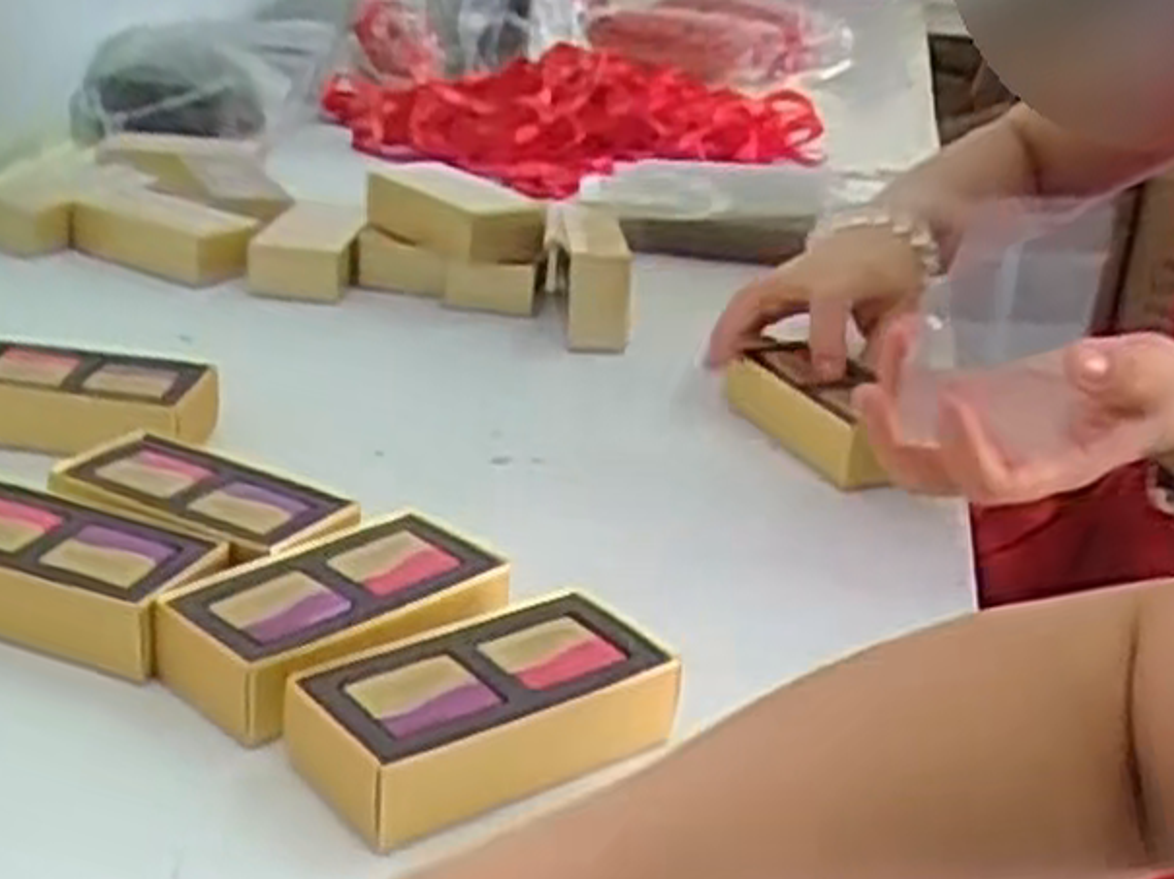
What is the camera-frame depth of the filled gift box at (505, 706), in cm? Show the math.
Opposite edges: (305, 780), (659, 642)
Actual size parallel to the image plane ≈ 12.1 cm
Size in the image = √((659 − 305)² + (780 − 642)²) = 380 px
Focal length ≈ 1490 px
Depth = focal length × actual size / size in the image = 1490 × 12.1 / 380 = 47.4 cm
